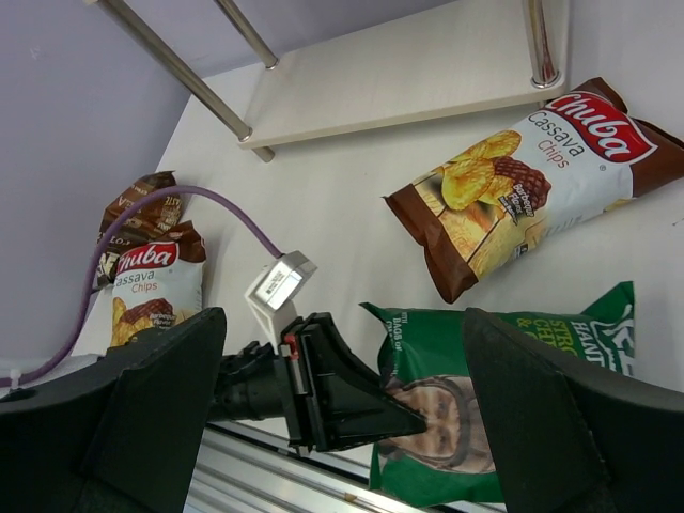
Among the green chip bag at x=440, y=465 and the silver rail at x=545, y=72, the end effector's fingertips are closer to the green chip bag.
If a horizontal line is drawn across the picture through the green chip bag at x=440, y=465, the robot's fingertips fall above it.
